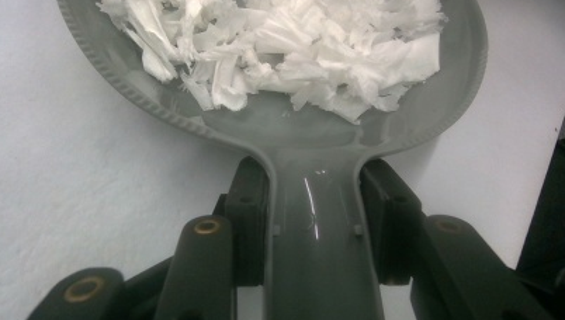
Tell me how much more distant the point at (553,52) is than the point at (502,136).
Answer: 3 centimeters
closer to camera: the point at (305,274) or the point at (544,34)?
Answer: the point at (305,274)
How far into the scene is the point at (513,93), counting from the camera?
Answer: 17 centimeters
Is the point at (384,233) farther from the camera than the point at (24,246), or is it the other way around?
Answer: the point at (24,246)
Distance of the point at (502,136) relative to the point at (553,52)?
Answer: 8 centimeters
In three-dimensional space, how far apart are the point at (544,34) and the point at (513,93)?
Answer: 6 centimeters
